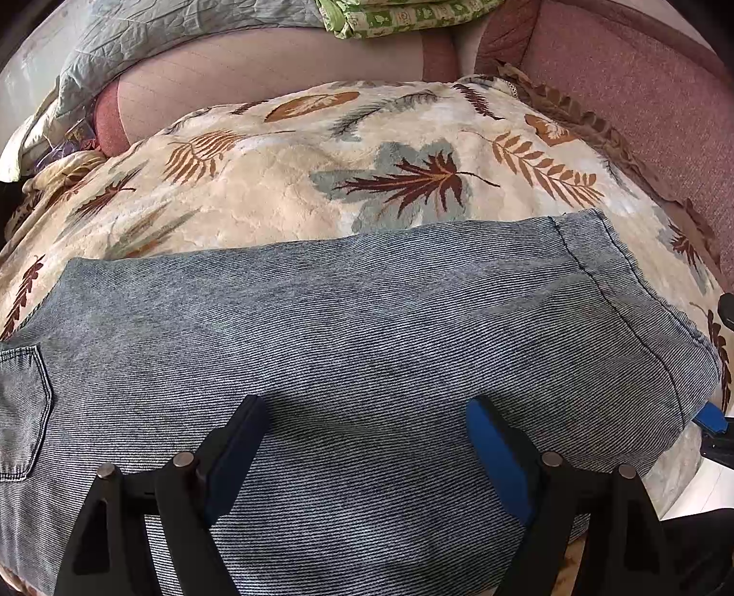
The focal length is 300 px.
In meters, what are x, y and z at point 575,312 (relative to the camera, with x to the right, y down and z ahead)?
(0.108, 0.005, 0.125)

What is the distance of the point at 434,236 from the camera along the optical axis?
0.160 metres

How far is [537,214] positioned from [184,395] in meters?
0.256

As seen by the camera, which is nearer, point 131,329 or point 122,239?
point 131,329

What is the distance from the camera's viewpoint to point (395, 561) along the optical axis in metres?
0.068

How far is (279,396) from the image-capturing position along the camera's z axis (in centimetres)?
10.7

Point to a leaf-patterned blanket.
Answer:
(318,182)

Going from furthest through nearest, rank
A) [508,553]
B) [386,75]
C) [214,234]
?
[386,75] > [214,234] > [508,553]

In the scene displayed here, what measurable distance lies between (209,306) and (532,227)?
0.648ft

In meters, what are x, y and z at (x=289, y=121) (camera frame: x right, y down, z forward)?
(-0.093, -0.217, 0.306)

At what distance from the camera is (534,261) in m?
0.151

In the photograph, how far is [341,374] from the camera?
0.113 meters

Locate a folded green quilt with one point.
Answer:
[405, 8]

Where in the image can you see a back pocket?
[14,408]

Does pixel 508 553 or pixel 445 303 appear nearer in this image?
pixel 508 553

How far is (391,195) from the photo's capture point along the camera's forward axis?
20.5 centimetres

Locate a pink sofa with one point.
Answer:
(630,77)

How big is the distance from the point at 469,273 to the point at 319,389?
9.2cm

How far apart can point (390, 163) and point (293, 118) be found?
0.580 feet

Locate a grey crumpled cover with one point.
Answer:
[139,33]

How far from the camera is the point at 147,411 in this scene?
0.098 m

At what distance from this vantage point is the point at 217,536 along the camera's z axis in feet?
0.227

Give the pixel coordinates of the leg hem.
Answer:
(620,288)
